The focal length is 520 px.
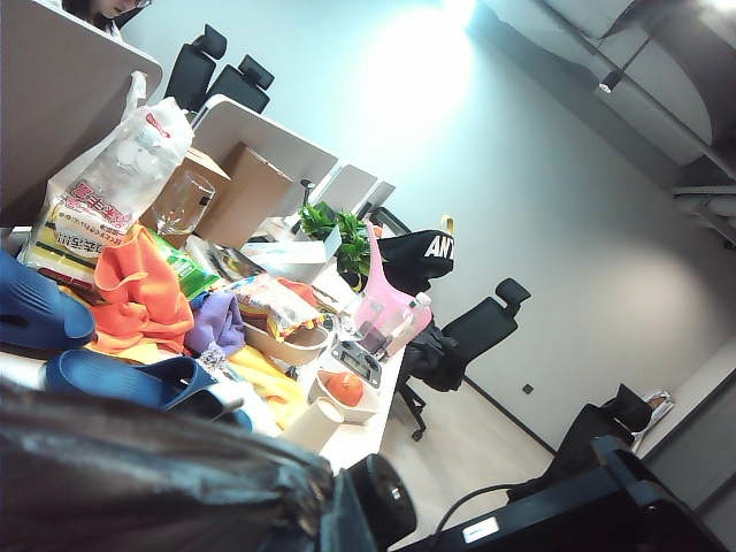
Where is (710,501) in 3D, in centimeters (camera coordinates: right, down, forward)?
(248.9, 168.3, 391.2)

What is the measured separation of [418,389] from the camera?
13.308 ft

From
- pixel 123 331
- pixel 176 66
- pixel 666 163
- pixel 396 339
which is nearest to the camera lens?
pixel 123 331

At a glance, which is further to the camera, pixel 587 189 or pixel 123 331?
pixel 587 189

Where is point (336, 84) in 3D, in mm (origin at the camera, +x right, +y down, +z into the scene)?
(-391, -1820, 4932)

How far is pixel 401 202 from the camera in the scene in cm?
505.4

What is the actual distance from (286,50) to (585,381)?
4.313 meters

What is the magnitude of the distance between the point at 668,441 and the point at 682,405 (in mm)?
421

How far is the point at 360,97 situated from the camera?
4.939 metres

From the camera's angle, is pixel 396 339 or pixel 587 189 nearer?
pixel 396 339

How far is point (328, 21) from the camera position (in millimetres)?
4855

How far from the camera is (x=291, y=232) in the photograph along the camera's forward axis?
2173 millimetres

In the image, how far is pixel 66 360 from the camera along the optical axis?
24.83 inches

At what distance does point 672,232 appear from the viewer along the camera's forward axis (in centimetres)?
497.7

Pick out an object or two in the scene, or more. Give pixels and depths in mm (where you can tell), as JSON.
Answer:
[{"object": "white sticker", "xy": [480, 530]}, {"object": "black cap", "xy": [416, 257], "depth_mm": 2024}, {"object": "clear plastic bag", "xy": [109, 185]}]

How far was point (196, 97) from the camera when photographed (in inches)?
135.50

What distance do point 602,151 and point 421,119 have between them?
1.714m

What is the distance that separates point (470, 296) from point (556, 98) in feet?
6.588
